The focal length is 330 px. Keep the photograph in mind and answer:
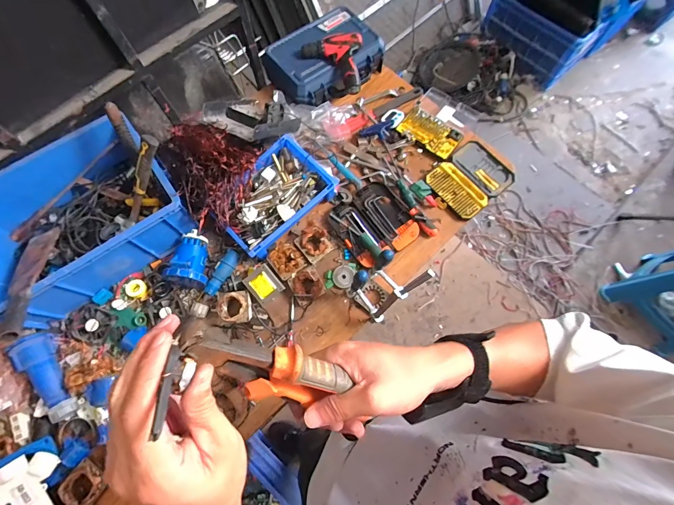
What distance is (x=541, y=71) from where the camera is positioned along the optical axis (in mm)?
2142

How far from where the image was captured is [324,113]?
103.2cm

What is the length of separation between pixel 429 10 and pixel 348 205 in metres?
1.933

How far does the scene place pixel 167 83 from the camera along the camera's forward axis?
1.275 m

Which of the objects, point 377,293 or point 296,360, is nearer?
point 296,360

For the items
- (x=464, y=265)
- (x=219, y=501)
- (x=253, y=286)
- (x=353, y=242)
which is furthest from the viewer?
(x=464, y=265)

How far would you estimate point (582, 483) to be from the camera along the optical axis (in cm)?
22.0

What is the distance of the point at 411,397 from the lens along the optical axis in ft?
0.846

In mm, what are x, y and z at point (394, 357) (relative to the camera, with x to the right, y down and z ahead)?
(48, 88, 273)

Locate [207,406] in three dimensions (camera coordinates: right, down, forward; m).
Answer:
(-0.080, 0.095, 0.202)

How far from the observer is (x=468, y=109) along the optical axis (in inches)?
44.81

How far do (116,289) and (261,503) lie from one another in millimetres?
935

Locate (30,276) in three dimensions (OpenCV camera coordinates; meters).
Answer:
(-0.681, 0.054, 0.726)

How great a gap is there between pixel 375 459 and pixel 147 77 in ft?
3.697

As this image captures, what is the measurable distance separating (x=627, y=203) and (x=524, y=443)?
101.56 inches

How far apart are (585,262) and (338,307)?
1744 mm

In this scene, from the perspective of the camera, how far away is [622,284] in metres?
1.720

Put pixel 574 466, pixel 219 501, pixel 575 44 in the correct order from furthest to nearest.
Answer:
pixel 575 44 → pixel 574 466 → pixel 219 501

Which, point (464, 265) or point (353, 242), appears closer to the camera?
point (353, 242)

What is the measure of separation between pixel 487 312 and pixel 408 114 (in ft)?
3.532

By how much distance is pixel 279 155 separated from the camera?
937 mm

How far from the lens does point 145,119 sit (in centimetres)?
126.3

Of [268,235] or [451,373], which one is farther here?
[268,235]
